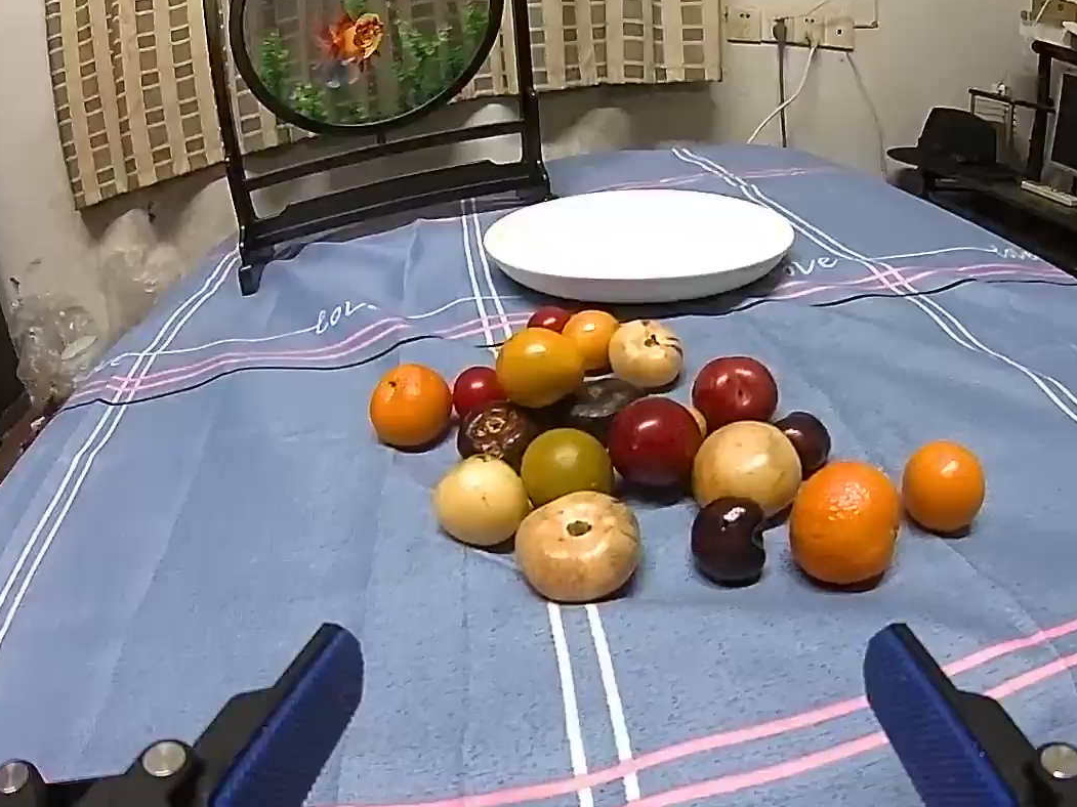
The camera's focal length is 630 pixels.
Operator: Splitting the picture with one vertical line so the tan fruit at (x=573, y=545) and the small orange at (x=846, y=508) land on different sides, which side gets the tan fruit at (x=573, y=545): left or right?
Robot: left
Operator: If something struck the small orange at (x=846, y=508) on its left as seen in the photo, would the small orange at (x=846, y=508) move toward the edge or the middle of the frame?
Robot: the edge
